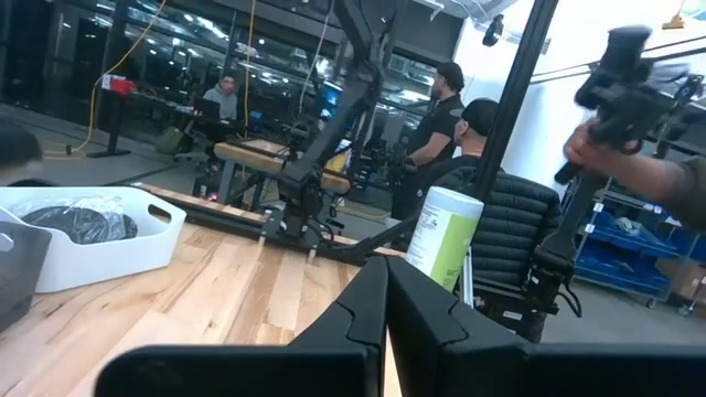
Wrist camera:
The z-distance from the camera to the big pale green-and-white cylinder at x=445, y=235 is 0.64 meters.
The depth at the spot at x=276, y=30 is 4.05 meters.
Relative to the camera, the spot at x=452, y=30 sits at a depth of 3.89 meters.
Between the spot at x=34, y=318 and the spot at x=516, y=214, the one lying at greater depth is the spot at x=516, y=214.
The z-distance from the camera to the spot at x=233, y=32 is 3.98 meters.
The vector from the big pale green-and-white cylinder at x=445, y=235 to the spot at x=28, y=45 has a length of 4.94 meters.
The spot at x=60, y=65 sits 3.76 meters from the camera.
The spot at x=28, y=45 has a depth from the camera of 3.66 meters.
